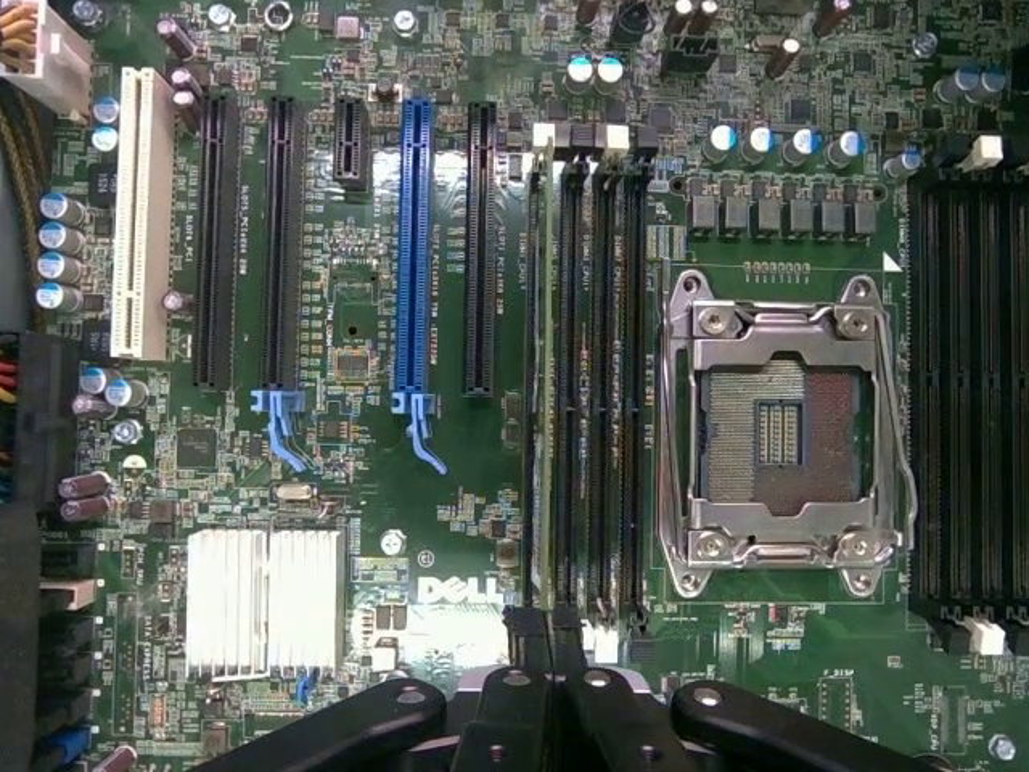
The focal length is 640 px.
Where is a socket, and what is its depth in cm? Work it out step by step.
Location: (783, 427)
Edge pixels: (784, 566), (792, 304)
Apparent size = √((792 - 784)² + (566 - 304)²) = 262 px
True size ≈ 8.4 cm
Distance from the camera = focal length · true size / apparent size = 640 · 8.4 / 262 = 20.5 cm
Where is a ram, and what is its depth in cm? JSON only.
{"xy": [545, 388], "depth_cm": 20.2}
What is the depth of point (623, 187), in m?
0.20
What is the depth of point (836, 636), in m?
0.20
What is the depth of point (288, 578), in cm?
19.2
